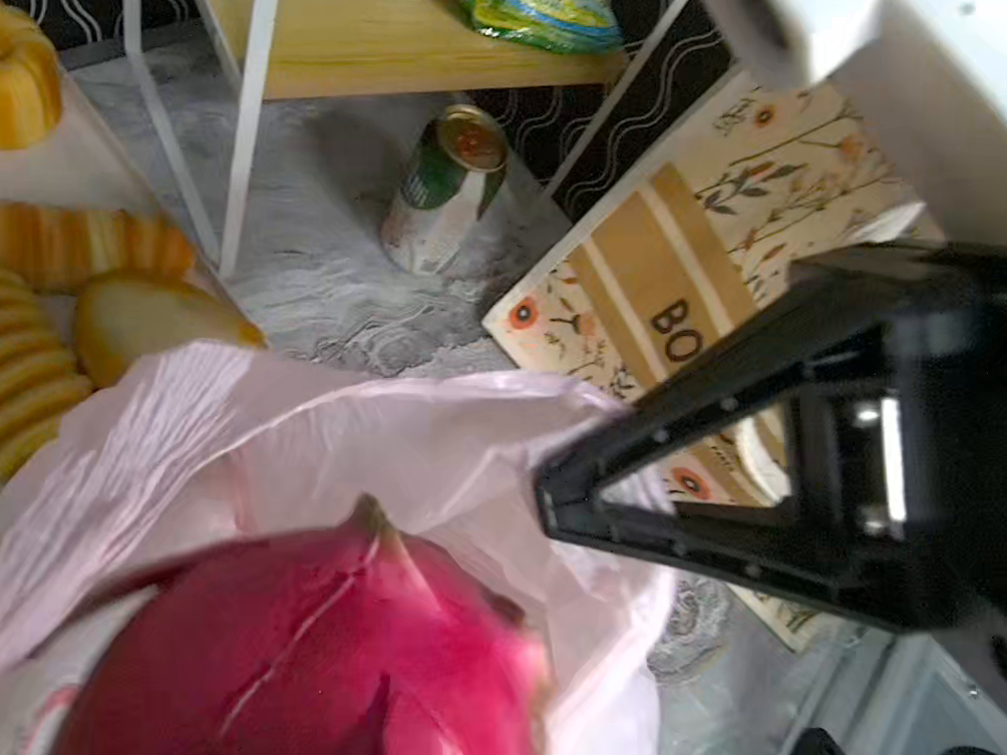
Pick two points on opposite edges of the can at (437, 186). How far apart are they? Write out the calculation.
Real size: about 6.2 cm
Edge pixels: (405, 170), (485, 210)
Size in pixels = sqrt((485 - 405)^2 + (210 - 170)^2) = 89 px
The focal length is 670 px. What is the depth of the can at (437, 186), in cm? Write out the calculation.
Depth = focal length * real size / size in pixels = 670 * 6.2 / 89 = 46.7 cm
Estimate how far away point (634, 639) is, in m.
0.17
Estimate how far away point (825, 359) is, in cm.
13.0
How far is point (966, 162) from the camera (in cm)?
12.5
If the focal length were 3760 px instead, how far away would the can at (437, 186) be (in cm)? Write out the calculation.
Depth = focal length * real size / size in pixels = 3760 * 6.2 / 89 = 261.9 cm
